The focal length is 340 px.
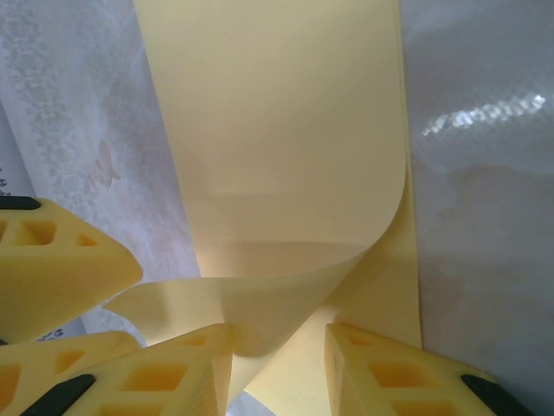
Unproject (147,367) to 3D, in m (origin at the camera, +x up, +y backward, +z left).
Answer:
(-0.032, -0.070, 0.027)

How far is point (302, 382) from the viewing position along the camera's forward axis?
0.112 m

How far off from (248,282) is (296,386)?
1.69 inches

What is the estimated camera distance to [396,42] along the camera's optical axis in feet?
0.191

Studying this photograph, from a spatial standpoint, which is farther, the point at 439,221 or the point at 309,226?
the point at 309,226

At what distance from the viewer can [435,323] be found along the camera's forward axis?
0.225 ft

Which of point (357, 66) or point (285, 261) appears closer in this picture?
point (357, 66)

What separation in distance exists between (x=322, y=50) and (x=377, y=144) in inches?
0.89

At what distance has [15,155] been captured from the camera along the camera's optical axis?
1.933 feet

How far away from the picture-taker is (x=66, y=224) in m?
0.102

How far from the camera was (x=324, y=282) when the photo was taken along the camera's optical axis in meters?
0.089

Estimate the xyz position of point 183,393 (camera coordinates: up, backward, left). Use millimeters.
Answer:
(-32, -58, 16)

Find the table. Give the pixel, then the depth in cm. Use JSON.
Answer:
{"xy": [485, 217], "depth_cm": 5.6}

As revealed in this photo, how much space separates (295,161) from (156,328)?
80mm

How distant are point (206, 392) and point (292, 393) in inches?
2.49

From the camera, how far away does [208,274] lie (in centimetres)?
14.4

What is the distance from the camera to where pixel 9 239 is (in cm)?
9.3

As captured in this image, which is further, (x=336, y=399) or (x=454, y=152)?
(x=336, y=399)
